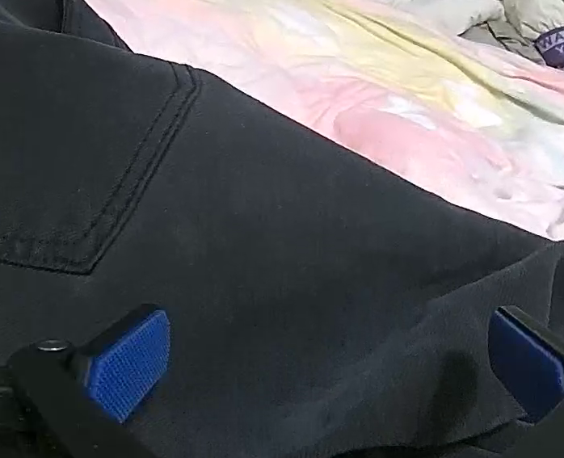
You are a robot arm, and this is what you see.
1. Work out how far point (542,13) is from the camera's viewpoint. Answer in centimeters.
121.8 centimetres
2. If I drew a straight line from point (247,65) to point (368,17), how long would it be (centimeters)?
26.6 centimetres
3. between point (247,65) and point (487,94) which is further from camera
Point (487,94)
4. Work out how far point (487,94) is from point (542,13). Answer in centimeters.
74.3 centimetres
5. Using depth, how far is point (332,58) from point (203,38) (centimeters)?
14.2 centimetres
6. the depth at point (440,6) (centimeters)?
121.9 centimetres
